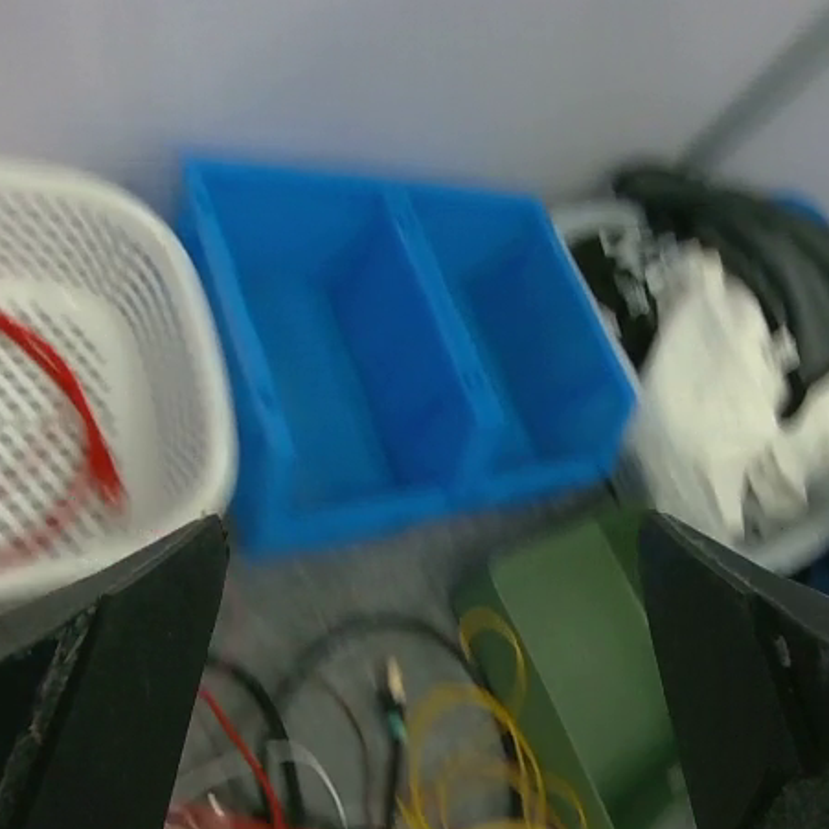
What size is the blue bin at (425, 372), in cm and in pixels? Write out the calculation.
Actual size ≈ 23.4 cm
Opposite edges: (378, 181), (444, 513)
Size in the image = sqrt((444 - 378)^2 + (513 - 181)^2) = 338 px
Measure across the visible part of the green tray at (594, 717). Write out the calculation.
Actual size ≈ 20.8 cm
Opposite edges: (539, 539), (665, 809)
Size in the image = sqrt((665 - 539)^2 + (809 - 539)^2) = 298 px
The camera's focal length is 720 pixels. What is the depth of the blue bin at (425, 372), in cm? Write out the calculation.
Distance = focal length * actual size / size in the image = 720 * 23.4 / 338 = 49.8 cm
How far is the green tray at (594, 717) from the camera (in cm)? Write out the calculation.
Distance = focal length * actual size / size in the image = 720 * 20.8 / 298 = 50.3 cm
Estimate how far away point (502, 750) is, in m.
0.48
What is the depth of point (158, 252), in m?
0.41
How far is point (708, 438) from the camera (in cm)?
58.8
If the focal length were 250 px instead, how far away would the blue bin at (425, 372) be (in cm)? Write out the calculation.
Distance = focal length * actual size / size in the image = 250 * 23.4 / 338 = 17.3 cm
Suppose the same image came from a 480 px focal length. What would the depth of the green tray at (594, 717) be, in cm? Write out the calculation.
Distance = focal length * actual size / size in the image = 480 * 20.8 / 298 = 33.5 cm
